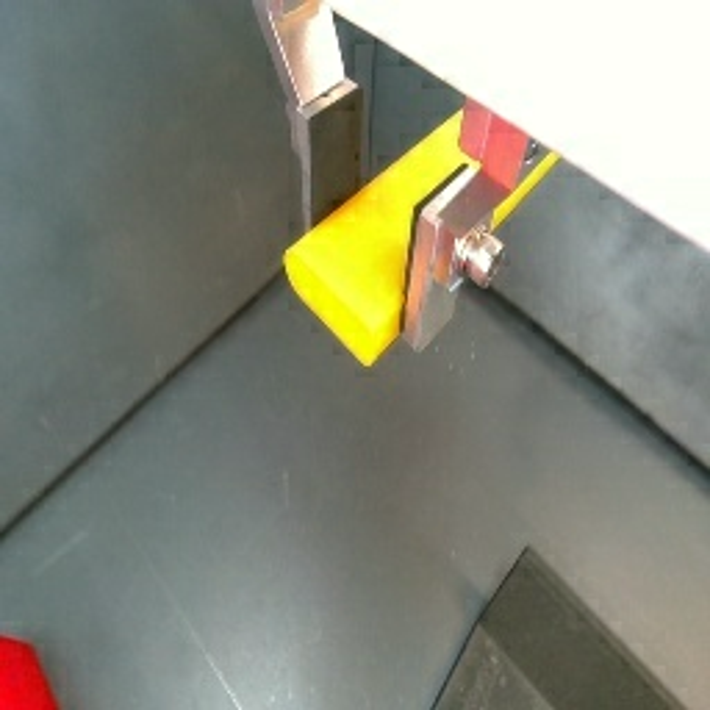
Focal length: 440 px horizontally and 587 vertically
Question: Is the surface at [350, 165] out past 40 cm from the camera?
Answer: no

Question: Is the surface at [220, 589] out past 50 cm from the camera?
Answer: no

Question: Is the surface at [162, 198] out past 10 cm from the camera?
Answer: yes

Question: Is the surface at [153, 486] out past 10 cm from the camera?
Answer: yes

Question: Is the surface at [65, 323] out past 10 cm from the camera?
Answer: yes

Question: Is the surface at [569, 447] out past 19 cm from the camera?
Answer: yes

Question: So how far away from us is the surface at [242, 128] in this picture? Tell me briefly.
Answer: 28.9 cm.

